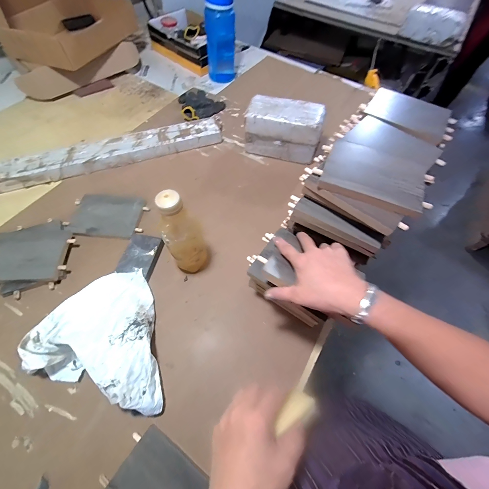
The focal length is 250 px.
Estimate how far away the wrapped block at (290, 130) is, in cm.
70.6
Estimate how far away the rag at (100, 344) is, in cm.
42.7
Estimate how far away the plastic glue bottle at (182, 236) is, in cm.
47.2
